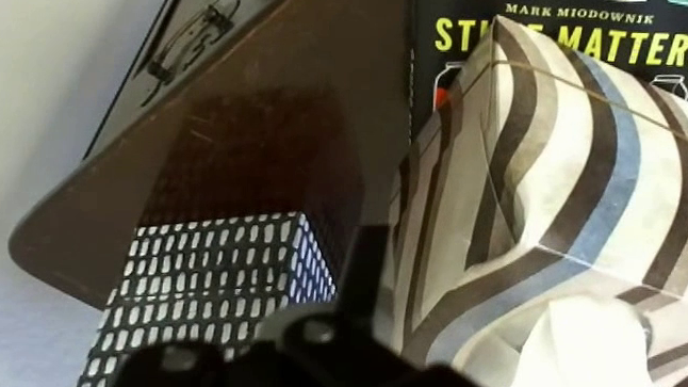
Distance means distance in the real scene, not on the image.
The estimated distance from the point at x=19, y=357 to the point at x=244, y=253 is 42 centimetres.
The point at x=25, y=258 lies at a distance from the point at x=283, y=173 of about 20 centimetres.
The estimated depth of the point at x=244, y=253 from the camera is 48 centimetres.
The depth of the point at x=639, y=171 is 29 centimetres.
In the real scene, the point at x=374, y=142 and the point at x=570, y=180 are separated by 19 centimetres, point to point.
The point at x=570, y=180 has a depth from the camera of 28 centimetres.
